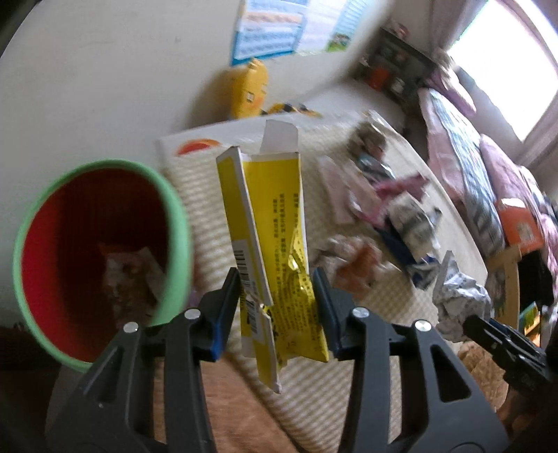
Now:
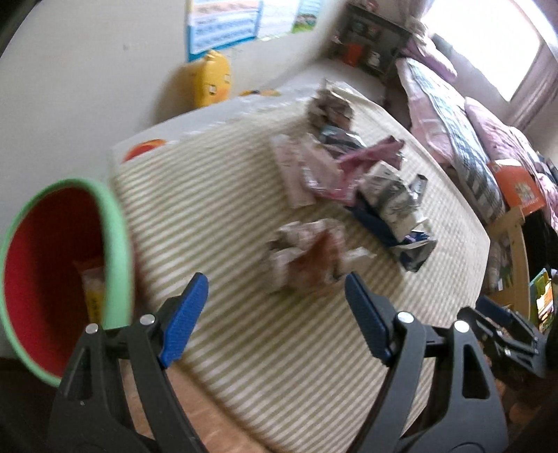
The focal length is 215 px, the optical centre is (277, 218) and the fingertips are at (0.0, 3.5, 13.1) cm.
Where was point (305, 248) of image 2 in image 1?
[348, 259]
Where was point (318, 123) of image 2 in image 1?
[355, 151]
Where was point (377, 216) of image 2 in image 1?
[400, 239]
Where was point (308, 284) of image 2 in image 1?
[347, 288]
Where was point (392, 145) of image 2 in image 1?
[418, 181]
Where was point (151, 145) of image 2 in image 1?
[205, 144]
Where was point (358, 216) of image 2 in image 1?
[383, 237]
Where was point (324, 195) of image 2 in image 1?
[360, 216]
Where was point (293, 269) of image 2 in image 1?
[337, 275]
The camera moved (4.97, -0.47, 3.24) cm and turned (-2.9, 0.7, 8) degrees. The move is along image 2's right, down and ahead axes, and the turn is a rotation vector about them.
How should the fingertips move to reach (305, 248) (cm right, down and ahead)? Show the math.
Match in image 1: (348, 259)
Lens distortion: too large to triangulate
Estimated depth ≈ 16.9 cm
Right of the camera = (x - centre x) × depth / focal length = (305 - 277) × 16.9 / 215 = 2.2 cm
Down from the camera = (y - centre y) × depth / focal length = (248 - 218) × 16.9 / 215 = 2.4 cm
Offset = (right, down, depth) - fingertips = (2.2, 2.4, 16.9) - (0.0, 3.5, 13.1) = (2.2, -1.1, 3.8) cm
Between the fingers? no
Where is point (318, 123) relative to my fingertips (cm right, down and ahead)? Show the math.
Match in image 1: (355, 151)
Lens distortion: too large to triangulate
Estimated depth ≈ 30.4 cm
Right of the camera ≈ 6.2 cm
Down from the camera ≈ -14.6 cm
Offset = (right, down, depth) - fingertips = (6.2, -14.6, 30.4) - (0.0, 3.5, 13.1) = (6.2, -18.1, 17.3) cm
Between the fingers? no
